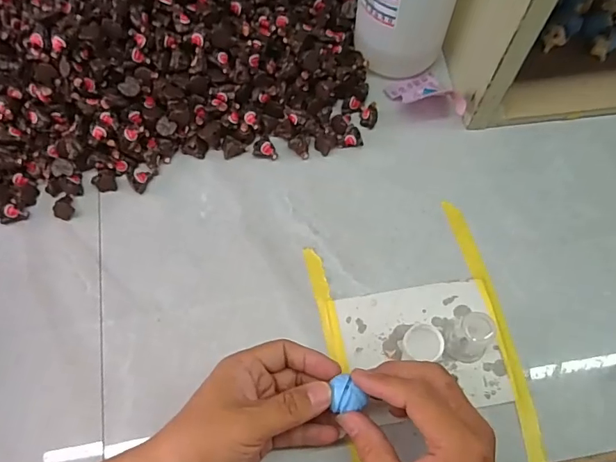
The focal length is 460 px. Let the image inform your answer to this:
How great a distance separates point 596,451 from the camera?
34.6 centimetres

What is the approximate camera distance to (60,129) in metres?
0.447

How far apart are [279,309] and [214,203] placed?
0.123 metres

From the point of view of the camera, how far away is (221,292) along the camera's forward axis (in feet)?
1.326

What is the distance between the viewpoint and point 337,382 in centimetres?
31.5

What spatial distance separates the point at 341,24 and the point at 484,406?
393mm

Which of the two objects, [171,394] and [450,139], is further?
[450,139]

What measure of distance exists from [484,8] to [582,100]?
0.497ft

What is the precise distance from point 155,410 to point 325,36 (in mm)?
387

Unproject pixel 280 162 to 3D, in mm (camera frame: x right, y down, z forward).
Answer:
(-27, -66, 463)

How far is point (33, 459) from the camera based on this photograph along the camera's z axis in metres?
0.346

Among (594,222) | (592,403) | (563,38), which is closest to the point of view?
(592,403)

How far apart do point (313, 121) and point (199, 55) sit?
0.123m

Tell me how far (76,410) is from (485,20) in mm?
474

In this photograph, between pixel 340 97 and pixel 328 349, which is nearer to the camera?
pixel 328 349

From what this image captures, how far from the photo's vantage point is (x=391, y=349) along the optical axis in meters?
0.379

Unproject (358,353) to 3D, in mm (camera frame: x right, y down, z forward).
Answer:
(42, 103, 380)

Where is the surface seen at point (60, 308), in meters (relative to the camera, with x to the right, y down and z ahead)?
(-0.215, 0.068, 0.400)

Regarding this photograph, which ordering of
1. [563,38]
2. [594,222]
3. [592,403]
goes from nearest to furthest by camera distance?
[592,403] < [594,222] < [563,38]

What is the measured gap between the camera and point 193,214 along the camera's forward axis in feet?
1.448

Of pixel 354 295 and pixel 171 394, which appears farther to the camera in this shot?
pixel 354 295

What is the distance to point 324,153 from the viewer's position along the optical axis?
0.465 meters

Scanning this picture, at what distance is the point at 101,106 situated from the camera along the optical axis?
43.8 cm
